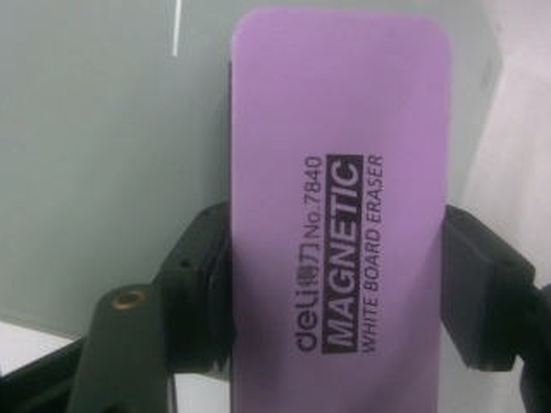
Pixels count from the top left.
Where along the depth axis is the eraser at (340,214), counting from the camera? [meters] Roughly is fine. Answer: 0.08
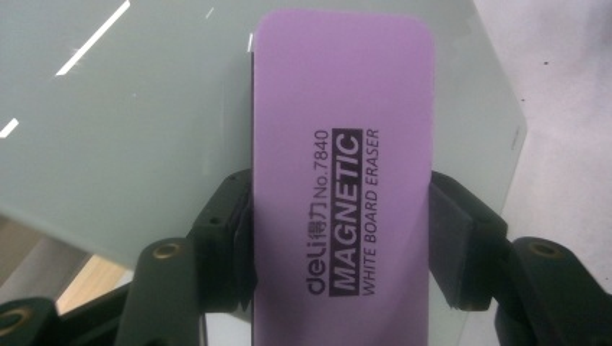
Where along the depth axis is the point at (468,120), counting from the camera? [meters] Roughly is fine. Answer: 0.19
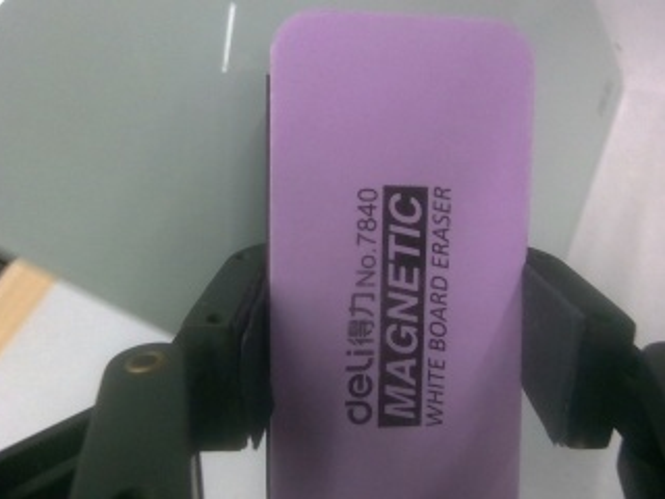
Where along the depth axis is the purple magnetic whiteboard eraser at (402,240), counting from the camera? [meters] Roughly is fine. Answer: 0.08
